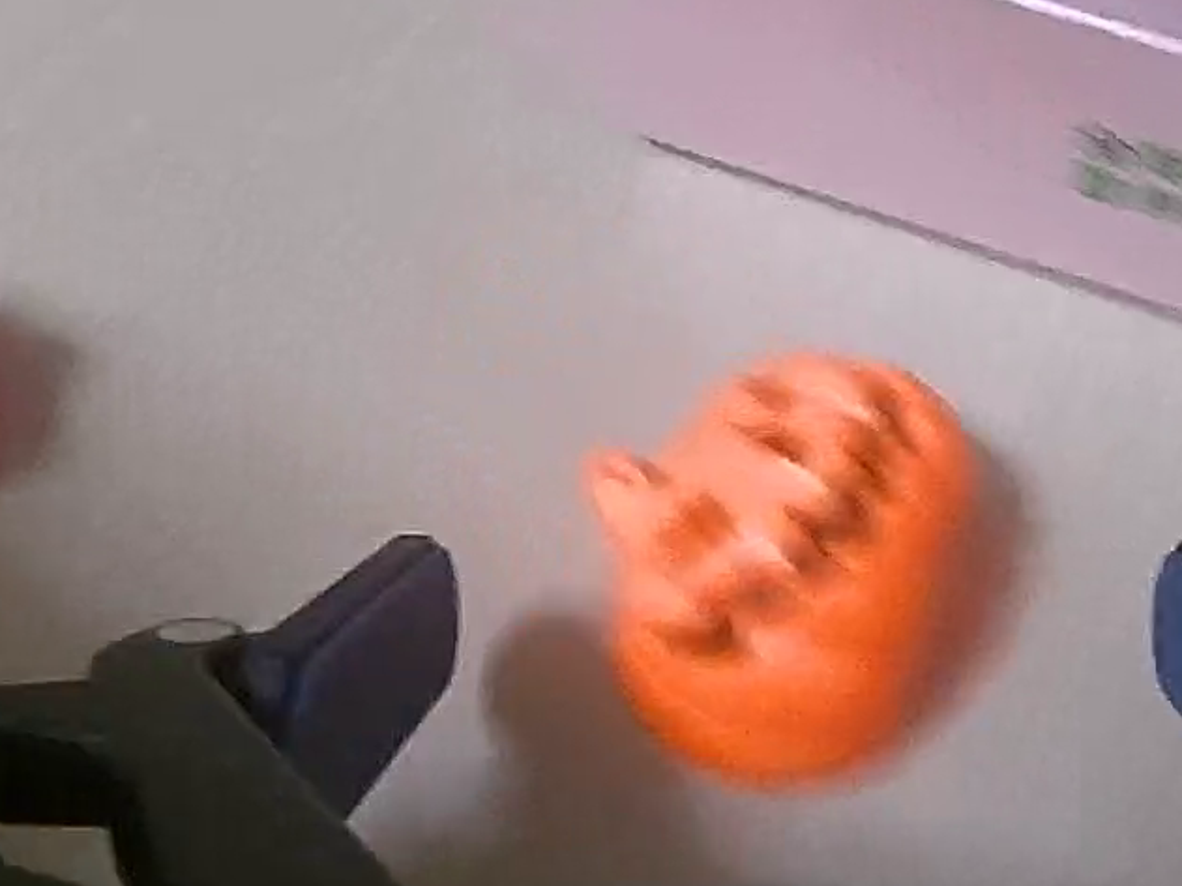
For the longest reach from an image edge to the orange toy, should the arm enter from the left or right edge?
left
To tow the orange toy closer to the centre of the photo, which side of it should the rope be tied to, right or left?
left
